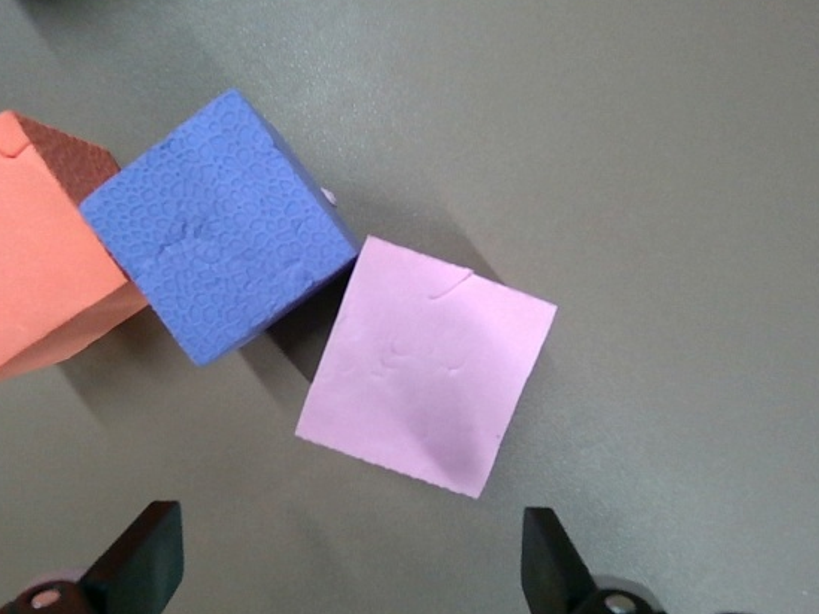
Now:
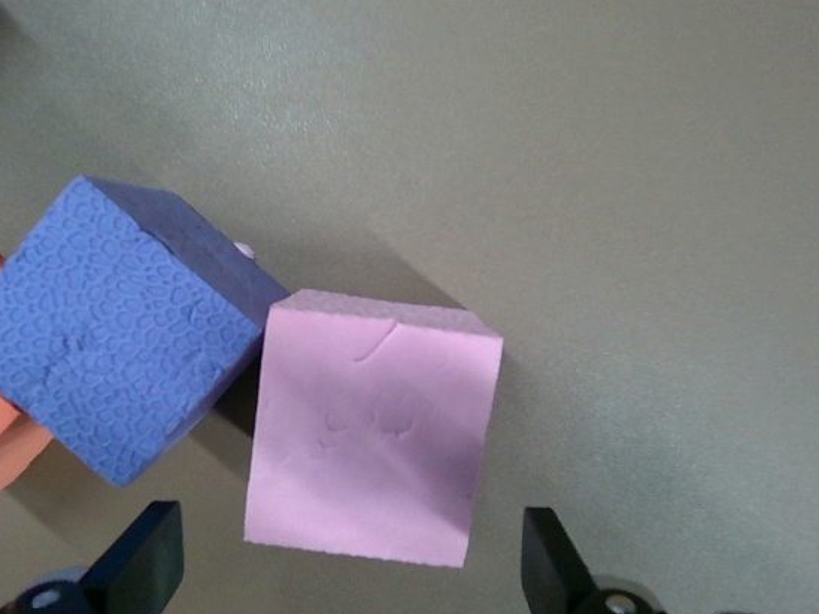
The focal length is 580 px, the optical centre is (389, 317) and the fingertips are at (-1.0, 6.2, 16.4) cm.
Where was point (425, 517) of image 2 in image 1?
[456, 448]
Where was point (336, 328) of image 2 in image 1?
[420, 266]
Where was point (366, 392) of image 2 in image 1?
[432, 327]
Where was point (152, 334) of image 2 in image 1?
[261, 237]
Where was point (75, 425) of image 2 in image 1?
[174, 301]
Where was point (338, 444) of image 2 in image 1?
[397, 367]
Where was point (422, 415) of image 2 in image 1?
[474, 357]
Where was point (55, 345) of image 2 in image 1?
[175, 228]
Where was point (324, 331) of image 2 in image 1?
[409, 266]
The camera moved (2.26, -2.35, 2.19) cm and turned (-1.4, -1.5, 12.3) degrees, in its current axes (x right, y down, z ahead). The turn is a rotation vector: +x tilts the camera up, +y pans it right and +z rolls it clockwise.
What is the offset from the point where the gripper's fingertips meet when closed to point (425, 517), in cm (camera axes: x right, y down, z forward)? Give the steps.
Match in image 1: (456, 448)
Lens distortion: small
With the camera's turn undone = (456, 448) rotated by (1.4, 1.5, -12.3) degrees = (496, 415)
Parallax in y = 415 - 517 = -102 px
Pixels from centre = 415 - 317 = 98 px
Depth = (focal length * move down - pixels from centre * move ahead) / parallax = (580 * (-2.35) - 98 * 2.19) / (-102) = (-1363 - 214.62) / (-102) = -1577.62 / (-102) = 15.5 cm
Right of the camera = (x - centre x) * depth / focal length = (425 - 389) * 15.5 / 580 = 1.0 cm
Down from the camera = (y - centre y) * depth / focal length = (517 - 317) * 15.5 / 580 = 5.3 cm
From the fingertips = (right, down, depth) - fingertips = (1.0, 5.3, 15.5) - (-1.0, 6.2, 16.4) = (2.0, -0.9, -0.9) cm
Between the fingers? maybe
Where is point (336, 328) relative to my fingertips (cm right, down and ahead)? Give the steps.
Match in image 1: (420, 266)
Lens distortion: small
With the camera's turn undone = (420, 266) rotated by (1.4, 1.5, -12.3) degrees = (422, 245)
Parallax in x = 422 - 336 = 86 px
Pixels from centre = 422 - 389 = 33 px
Depth = (focal length * move right - pixels from centre * move ahead) / parallax = (580 * 2.26 - 33 * 2.19) / 86 = (1310.8 - 72.27) / 86 = 1238.53 / 86 = 14.4 cm
Right of the camera = (x - centre x) * depth / focal length = (336 - 389) * 14.4 / 580 = -1.3 cm
Down from the camera = (y - centre y) * depth / focal length = (328 - 317) * 14.4 / 580 = 0.3 cm
From the fingertips = (right, down, depth) - fingertips = (-1.3, 0.3, 14.4) - (-1.0, 6.2, 16.4) = (-0.3, -5.9, -2.0) cm
Between the fingers? no
